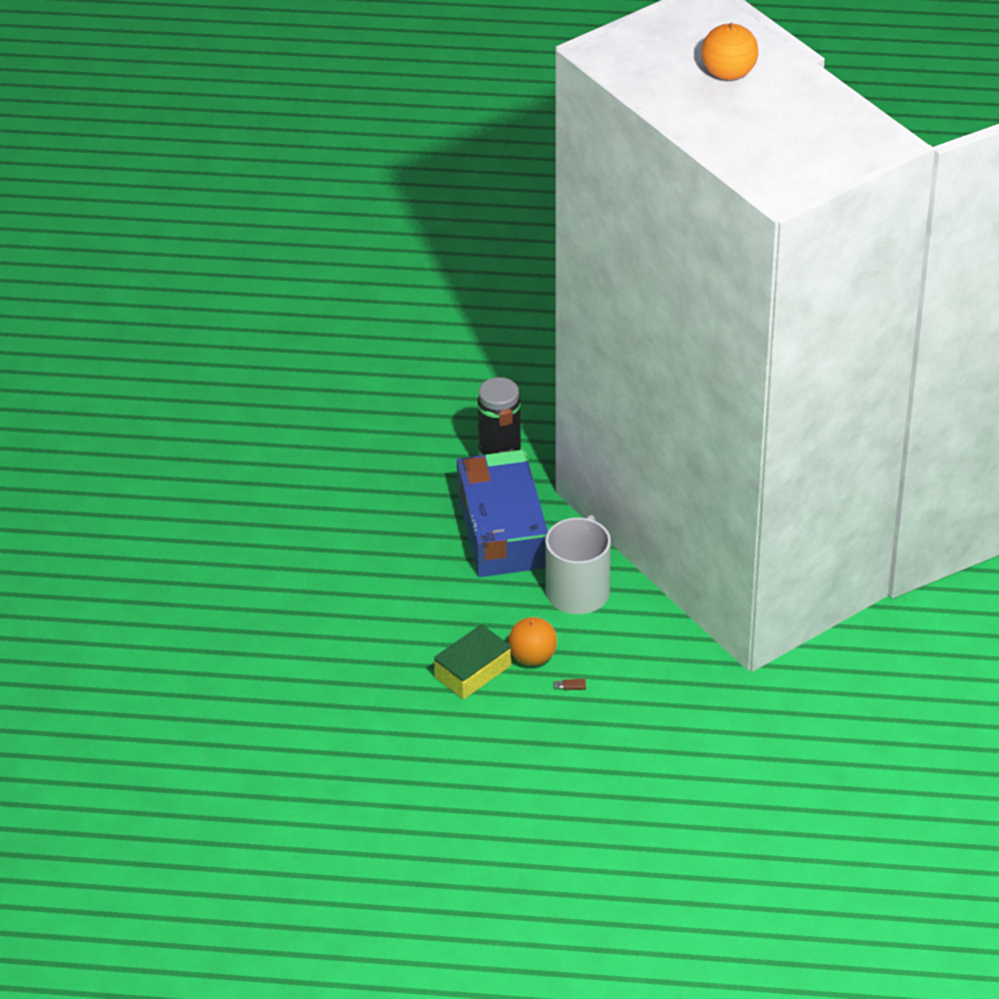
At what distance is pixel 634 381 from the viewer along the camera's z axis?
13.392 ft

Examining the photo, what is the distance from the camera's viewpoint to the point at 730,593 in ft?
13.484

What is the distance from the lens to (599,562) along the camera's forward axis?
4.188 m

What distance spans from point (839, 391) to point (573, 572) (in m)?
0.490

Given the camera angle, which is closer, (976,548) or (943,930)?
(943,930)

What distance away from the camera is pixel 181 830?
3.972m

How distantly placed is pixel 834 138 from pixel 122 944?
131.2 cm

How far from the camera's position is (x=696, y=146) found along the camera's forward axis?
3.743 meters

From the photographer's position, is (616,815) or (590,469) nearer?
(616,815)

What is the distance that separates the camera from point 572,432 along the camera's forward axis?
4.291 meters

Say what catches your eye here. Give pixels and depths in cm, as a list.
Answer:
- jar (499, 417): 434.3 cm
- box (501, 512): 428.9 cm

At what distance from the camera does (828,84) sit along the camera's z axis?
12.566 ft

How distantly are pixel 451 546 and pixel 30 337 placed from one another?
78.1 cm

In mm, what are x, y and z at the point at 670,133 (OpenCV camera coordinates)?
(206, -441, 3762)

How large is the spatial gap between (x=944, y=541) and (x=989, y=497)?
3.37 inches

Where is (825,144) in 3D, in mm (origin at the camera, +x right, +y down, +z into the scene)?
(391, -426, 3743)

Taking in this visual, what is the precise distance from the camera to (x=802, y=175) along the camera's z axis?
12.139 feet
